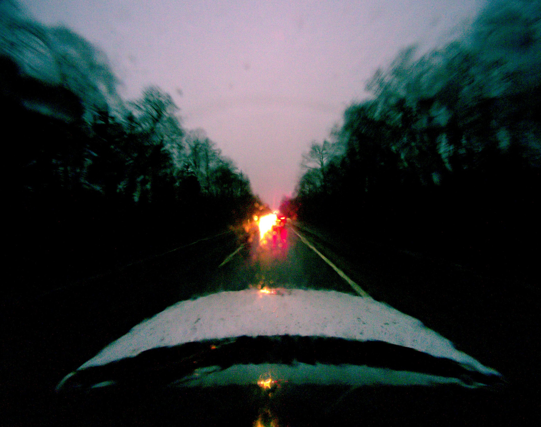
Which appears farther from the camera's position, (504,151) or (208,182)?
(208,182)

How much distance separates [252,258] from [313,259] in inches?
84.1

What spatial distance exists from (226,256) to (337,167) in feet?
72.9

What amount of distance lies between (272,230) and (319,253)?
16.7 m

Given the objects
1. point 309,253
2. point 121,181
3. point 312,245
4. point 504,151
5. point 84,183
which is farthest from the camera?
point 84,183

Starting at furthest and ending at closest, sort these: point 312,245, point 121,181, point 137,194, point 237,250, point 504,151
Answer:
1. point 137,194
2. point 121,181
3. point 504,151
4. point 312,245
5. point 237,250

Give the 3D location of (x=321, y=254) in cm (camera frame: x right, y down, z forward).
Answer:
(175, 155, 750)

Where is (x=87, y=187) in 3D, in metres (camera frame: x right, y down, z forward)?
(-16.33, -2.10, 17.66)

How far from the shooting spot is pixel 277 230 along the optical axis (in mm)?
24330

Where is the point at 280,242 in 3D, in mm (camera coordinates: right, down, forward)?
(762, 3587, 24185)

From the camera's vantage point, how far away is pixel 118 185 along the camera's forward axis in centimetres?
1709

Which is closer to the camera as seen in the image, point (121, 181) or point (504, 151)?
point (504, 151)

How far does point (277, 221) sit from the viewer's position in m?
24.2

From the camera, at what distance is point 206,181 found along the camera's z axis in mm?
41966

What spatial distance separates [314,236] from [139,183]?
1462 cm

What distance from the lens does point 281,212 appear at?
2426 centimetres

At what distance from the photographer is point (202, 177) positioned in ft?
136

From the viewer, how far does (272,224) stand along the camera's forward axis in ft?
79.3

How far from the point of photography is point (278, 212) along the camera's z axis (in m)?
24.2

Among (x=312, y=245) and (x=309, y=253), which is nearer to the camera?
(x=309, y=253)

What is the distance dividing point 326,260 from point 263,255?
90.8 inches

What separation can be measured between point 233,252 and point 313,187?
51937 mm

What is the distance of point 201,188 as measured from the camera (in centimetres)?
3891
